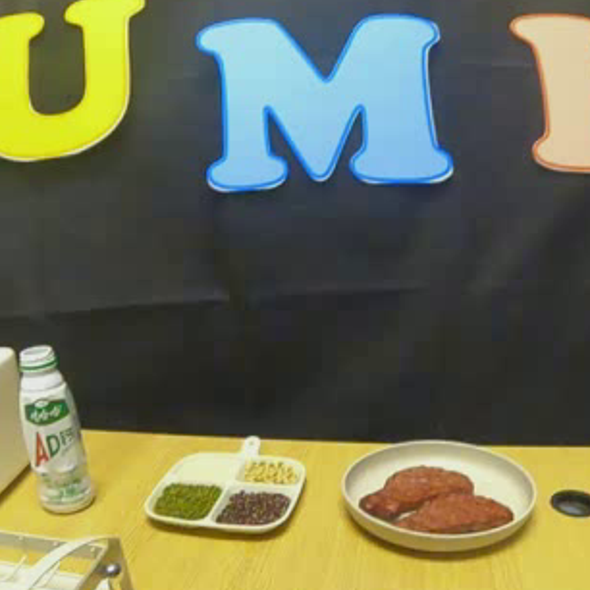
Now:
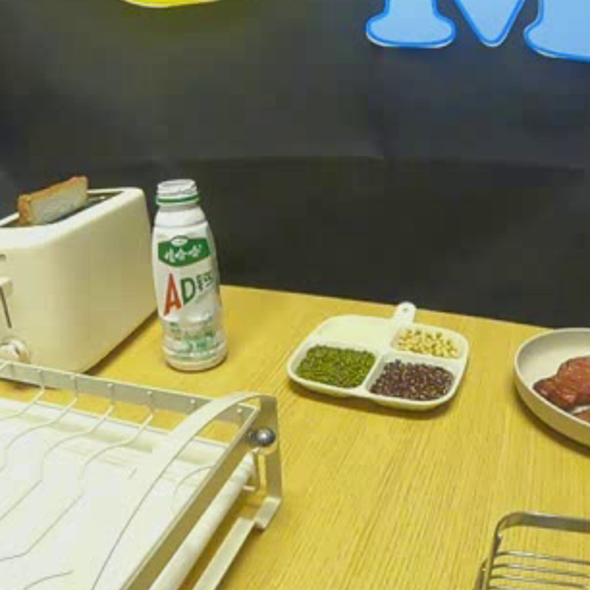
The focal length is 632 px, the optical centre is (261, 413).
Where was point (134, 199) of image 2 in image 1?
[5, 360]
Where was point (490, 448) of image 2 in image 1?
[321, 559]
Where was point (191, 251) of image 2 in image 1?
[53, 411]
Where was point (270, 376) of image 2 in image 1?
[132, 514]
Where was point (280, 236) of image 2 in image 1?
[139, 381]
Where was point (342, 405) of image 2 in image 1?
[192, 535]
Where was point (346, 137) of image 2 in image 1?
[191, 282]
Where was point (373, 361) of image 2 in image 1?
[219, 494]
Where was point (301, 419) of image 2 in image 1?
[157, 549]
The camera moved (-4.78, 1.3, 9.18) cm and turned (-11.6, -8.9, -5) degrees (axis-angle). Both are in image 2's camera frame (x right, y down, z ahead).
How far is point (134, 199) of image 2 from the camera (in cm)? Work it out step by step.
Match in image 1: (5, 360)
Lens distortion: too large to triangulate
Depth ≈ 60.9 cm
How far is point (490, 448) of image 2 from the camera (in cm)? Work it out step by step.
Match in image 1: (321, 559)
Lens distortion: too large to triangulate
Depth ≈ 48.1 cm
